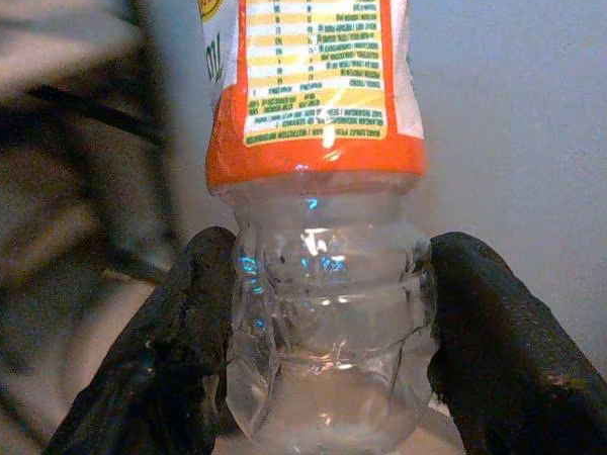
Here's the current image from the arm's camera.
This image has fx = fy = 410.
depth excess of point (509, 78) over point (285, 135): 32cm
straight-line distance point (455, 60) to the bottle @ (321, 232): 39cm
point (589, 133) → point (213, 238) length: 43cm
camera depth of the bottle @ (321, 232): 7cm
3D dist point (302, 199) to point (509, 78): 40cm
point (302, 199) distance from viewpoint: 7cm
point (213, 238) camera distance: 8cm
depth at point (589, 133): 39cm
